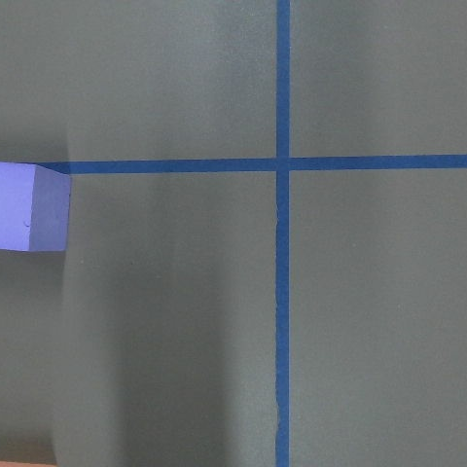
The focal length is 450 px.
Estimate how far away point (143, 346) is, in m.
0.359
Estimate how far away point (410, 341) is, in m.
0.339
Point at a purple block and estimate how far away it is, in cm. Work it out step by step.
Pixel: (7, 206)
Endpoints: (5, 248), (13, 164)
Size in pixels = sqrt((13 - 5)^2 + (248 - 164)^2) = 84 px
Actual size: about 5.9 cm
Distance from the camera = focal length * actual size / size in pixels = 450 * 5.9 / 84 = 31.6 cm
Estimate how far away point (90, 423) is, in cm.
36.0
